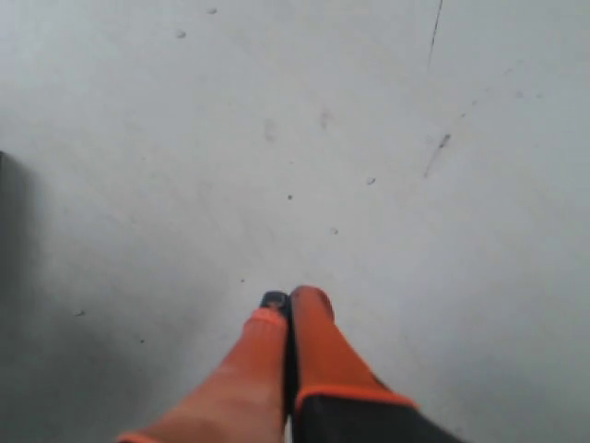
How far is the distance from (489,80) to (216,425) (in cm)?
23.0

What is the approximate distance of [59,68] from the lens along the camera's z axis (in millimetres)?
207

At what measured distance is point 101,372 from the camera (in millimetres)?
220

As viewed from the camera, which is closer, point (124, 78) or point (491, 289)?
point (124, 78)

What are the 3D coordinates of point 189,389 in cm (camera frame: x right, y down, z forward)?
(-5.2, 9.2, 22.8)

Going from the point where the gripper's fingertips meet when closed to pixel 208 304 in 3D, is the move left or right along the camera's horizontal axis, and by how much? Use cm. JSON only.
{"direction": "left", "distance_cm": 4.1}

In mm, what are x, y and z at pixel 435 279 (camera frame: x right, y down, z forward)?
(76, 41, 243)

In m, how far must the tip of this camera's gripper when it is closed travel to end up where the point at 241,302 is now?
0.113

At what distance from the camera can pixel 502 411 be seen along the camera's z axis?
25.5 centimetres

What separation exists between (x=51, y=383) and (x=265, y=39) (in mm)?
193

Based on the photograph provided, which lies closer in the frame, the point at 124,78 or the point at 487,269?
the point at 124,78

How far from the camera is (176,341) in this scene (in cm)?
22.5

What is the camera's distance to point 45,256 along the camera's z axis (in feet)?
0.697

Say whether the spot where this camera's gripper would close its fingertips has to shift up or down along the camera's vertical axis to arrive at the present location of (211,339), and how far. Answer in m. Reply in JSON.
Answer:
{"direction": "down", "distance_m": 0.036}

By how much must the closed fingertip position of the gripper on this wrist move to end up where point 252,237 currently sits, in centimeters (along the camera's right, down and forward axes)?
(-2.0, -1.4, 10.6)

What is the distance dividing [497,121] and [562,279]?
3.76 inches

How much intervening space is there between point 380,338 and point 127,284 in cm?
13.1

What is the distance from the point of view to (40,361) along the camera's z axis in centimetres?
21.6

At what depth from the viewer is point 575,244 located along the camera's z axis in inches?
9.97

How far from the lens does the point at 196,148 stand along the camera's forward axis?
0.219 metres

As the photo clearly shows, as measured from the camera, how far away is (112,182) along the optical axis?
0.702 feet

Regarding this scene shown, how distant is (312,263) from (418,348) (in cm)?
7.5

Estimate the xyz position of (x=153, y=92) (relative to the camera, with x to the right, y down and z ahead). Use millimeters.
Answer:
(-65, -51, 214)

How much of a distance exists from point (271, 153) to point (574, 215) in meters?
0.170
